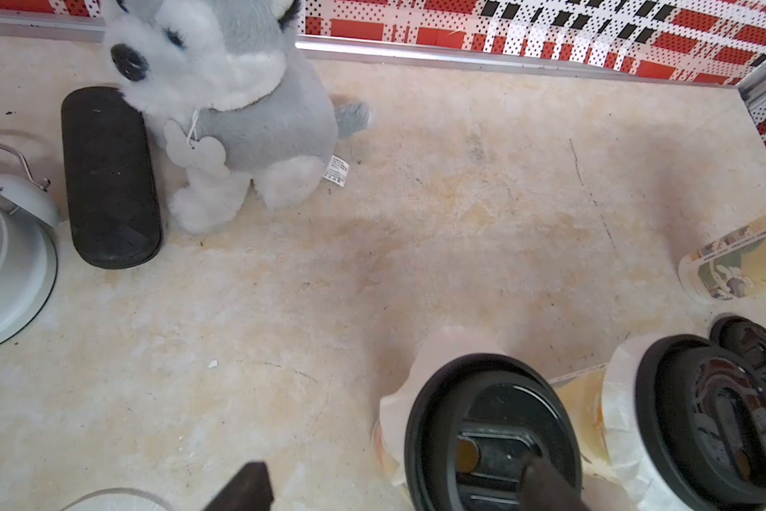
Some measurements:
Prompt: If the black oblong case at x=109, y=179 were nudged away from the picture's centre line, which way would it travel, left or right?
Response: Left

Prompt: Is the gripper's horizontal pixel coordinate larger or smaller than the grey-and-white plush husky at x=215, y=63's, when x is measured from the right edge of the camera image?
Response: Smaller

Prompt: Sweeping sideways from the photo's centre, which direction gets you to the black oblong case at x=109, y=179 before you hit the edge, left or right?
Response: Left

